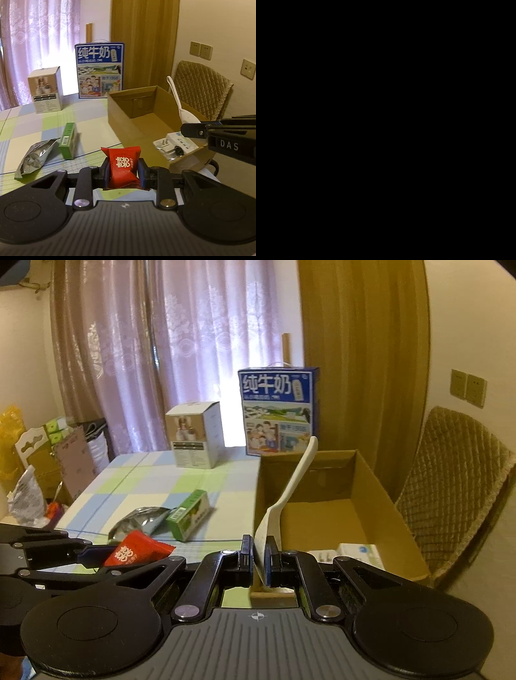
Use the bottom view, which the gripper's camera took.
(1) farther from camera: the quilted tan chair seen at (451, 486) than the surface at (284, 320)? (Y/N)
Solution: N
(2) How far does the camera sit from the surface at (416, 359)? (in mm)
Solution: Approximately 663 millimeters
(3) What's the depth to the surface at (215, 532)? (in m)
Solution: Approximately 0.507 meters
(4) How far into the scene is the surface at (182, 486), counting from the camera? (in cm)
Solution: Approximately 67.3 centimeters
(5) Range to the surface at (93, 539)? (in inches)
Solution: Approximately 19.6 inches
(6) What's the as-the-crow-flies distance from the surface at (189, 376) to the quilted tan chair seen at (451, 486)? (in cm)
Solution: Approximately 161.3 centimeters
